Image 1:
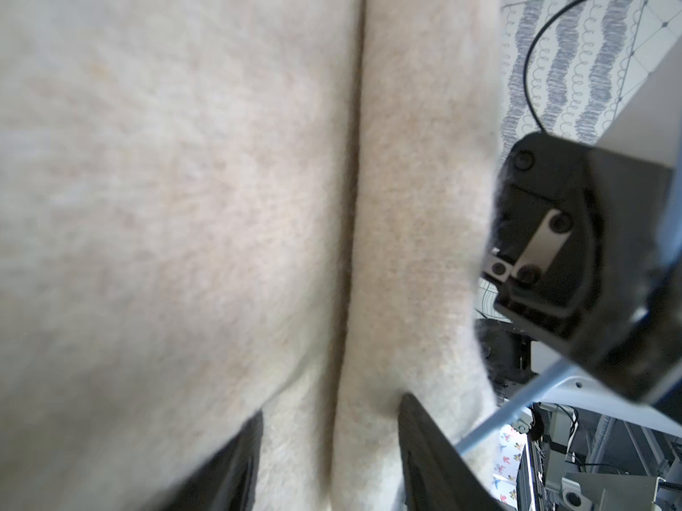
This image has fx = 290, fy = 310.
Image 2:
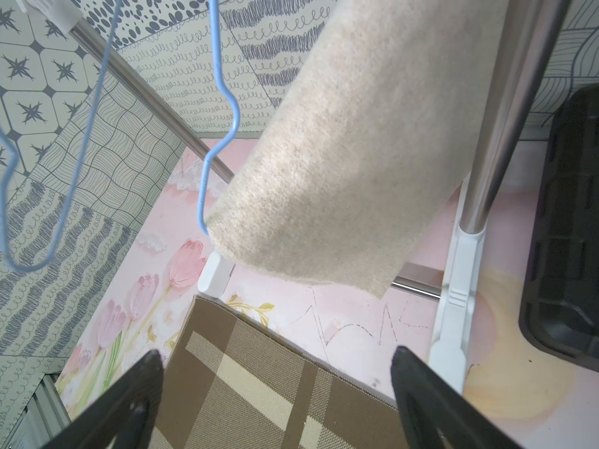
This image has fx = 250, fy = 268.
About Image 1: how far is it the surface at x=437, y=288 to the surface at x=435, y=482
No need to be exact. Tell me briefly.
Approximately 2 inches.
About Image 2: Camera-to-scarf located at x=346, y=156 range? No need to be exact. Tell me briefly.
Roughly 6 inches.
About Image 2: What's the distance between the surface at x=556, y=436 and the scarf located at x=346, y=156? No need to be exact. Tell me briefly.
Estimated: 13 inches.
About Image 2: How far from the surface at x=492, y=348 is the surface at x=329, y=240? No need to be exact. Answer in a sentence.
I'd say 10 inches.
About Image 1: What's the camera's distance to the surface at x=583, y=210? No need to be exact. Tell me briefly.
Roughly 4 inches from the viewpoint.
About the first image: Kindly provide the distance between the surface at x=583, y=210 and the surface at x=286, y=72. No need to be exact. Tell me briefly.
About 4 inches.
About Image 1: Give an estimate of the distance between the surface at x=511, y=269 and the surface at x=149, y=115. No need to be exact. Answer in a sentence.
My estimate is 6 inches.
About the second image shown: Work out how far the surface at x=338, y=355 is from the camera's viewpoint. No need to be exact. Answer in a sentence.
The surface at x=338, y=355 sits about 14 inches away.
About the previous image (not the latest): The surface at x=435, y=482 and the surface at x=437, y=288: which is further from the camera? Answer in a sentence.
The surface at x=437, y=288 sits farther back.
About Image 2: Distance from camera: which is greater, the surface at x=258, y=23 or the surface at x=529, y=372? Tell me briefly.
Probably the surface at x=258, y=23.
